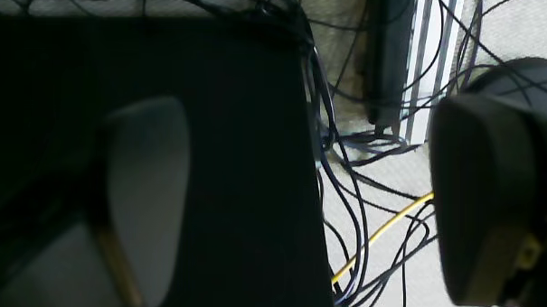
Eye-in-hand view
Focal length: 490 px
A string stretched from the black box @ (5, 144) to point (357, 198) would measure 46.2cm.
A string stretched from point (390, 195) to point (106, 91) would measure 43.6cm.
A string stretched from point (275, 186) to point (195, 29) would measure 28.7cm.
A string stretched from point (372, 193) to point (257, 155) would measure 35.0cm.
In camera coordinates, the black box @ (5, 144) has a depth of 45.0cm.
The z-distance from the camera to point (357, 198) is 73.3cm.
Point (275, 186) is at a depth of 40.7cm.
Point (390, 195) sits 74.3cm from the camera.
